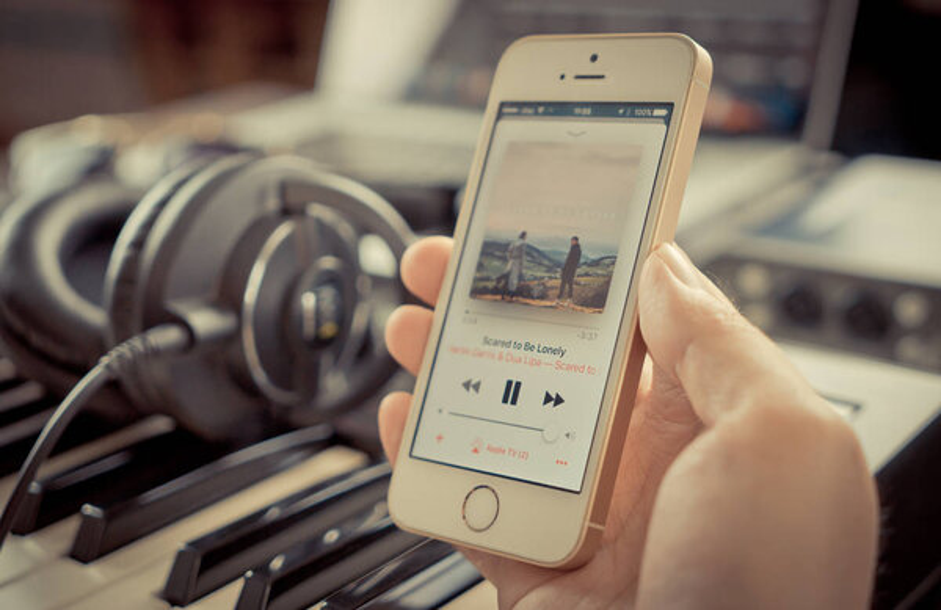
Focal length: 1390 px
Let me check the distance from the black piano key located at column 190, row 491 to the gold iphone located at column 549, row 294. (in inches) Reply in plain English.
The real-world distance between the black piano key located at column 190, row 491 and the gold iphone located at column 549, row 294 is approximately 4.6 inches.
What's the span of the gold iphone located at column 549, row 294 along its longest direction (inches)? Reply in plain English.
The actual length of the gold iphone located at column 549, row 294 is close to 5.4 inches.
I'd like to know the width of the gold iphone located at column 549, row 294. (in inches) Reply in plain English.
The real-world width of the gold iphone located at column 549, row 294 is close to 2.0 inches.
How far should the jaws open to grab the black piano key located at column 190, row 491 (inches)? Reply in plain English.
From the image, the width of the black piano key located at column 190, row 491 is estimated at 0.4 inches.
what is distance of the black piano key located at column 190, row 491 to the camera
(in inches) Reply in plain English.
The black piano key located at column 190, row 491 sits 15.4 inches from the camera.
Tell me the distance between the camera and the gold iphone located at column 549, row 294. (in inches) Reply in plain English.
The distance from the camera to the gold iphone located at column 549, row 294 is 14.2 inches.
